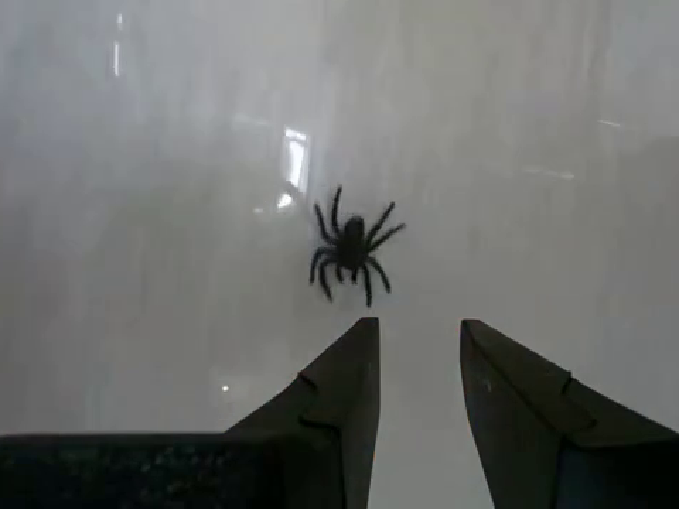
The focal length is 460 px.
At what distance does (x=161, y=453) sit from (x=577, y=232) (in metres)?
0.17

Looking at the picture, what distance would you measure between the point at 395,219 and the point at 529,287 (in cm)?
6.0

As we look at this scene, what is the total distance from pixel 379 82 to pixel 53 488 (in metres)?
0.13

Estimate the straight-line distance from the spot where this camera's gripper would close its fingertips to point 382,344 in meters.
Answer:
0.04

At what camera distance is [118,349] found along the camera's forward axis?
12.7 centimetres

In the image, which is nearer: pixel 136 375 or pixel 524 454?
pixel 524 454

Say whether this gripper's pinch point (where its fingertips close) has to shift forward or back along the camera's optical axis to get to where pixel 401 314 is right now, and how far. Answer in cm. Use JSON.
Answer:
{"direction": "forward", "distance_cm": 4.2}

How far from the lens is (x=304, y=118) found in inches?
5.32

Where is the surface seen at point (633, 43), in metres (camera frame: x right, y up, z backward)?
(0.114, 0.082, -0.168)

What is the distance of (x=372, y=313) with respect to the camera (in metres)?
0.15

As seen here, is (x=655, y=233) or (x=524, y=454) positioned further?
(x=655, y=233)

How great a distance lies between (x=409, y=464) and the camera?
15.6 cm

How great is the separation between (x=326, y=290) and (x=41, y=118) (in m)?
0.09

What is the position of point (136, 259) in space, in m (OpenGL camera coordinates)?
(-0.053, -0.001, -0.126)

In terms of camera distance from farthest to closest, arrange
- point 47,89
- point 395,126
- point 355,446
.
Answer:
point 395,126 → point 47,89 → point 355,446

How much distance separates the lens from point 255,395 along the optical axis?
0.455 ft

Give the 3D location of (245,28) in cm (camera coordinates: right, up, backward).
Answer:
(-2.5, 6.2, -12.8)

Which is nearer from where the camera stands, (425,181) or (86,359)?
(86,359)

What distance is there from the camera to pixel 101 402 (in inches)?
5.00

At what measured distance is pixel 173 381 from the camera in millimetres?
132

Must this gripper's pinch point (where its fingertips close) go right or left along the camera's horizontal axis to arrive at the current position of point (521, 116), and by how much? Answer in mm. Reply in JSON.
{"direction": "right", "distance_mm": 44}

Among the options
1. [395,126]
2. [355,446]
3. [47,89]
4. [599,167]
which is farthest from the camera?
[599,167]

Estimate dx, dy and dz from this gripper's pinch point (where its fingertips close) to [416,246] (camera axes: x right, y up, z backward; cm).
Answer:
(0.6, 2.3, -4.1)

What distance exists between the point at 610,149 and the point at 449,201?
0.07 metres

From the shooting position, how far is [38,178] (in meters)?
0.12

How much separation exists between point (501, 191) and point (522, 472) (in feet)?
0.35

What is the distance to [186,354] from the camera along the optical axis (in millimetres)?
132
